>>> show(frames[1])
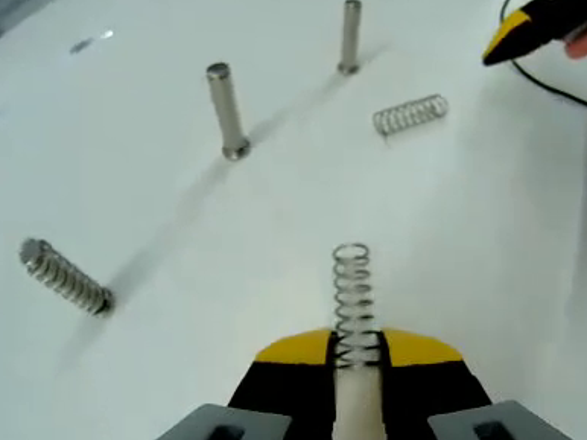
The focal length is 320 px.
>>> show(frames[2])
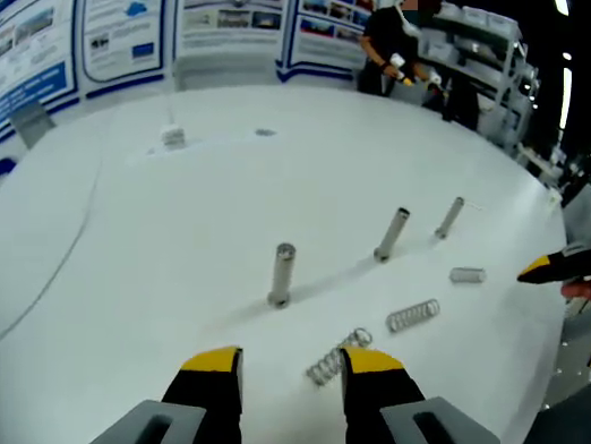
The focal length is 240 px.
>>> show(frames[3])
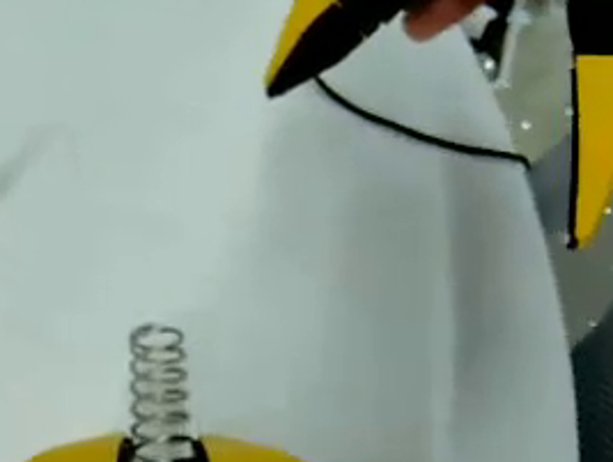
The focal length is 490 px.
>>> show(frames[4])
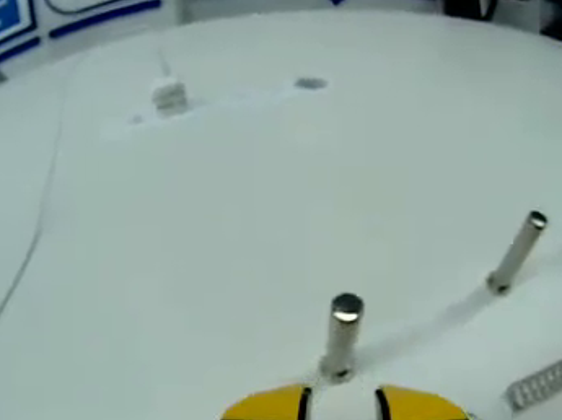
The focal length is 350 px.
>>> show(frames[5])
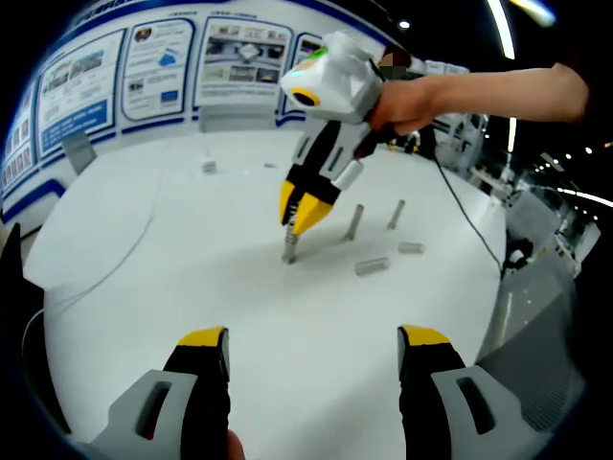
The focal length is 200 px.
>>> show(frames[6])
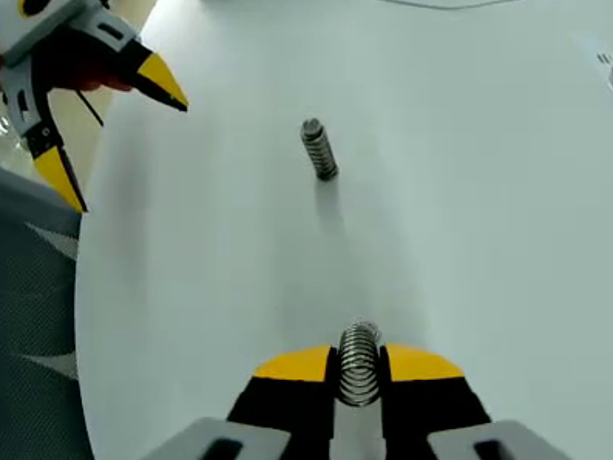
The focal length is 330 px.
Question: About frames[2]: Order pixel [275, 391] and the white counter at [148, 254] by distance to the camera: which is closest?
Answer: Pixel [275, 391] is nearer the lens.

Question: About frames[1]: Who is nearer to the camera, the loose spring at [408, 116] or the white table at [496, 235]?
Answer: The white table, it seems.

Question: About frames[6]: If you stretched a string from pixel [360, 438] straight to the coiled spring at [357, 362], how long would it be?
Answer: roughly 11.1cm

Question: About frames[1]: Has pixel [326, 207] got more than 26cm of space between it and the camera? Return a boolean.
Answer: false

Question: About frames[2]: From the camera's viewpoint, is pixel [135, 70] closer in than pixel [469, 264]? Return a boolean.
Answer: false

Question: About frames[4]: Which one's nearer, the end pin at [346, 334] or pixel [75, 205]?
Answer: the end pin at [346, 334]

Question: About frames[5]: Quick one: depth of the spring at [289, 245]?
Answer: The camera is 23.4cm from the spring at [289, 245].

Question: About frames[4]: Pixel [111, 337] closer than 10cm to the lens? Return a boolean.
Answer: false

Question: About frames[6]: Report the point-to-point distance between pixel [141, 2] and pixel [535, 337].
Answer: 325.7cm

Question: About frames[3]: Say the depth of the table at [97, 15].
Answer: Around 29.6cm.

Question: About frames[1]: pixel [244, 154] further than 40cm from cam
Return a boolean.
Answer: false

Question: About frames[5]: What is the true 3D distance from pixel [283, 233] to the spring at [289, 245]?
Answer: Approximately 7.3cm.

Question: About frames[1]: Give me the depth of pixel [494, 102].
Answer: Looks like 20.5cm.

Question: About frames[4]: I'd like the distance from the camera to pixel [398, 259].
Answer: Depth: 20.1cm.

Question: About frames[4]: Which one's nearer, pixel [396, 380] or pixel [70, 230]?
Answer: It looks like pixel [396, 380] is nearer.

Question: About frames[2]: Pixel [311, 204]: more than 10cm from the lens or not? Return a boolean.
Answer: true

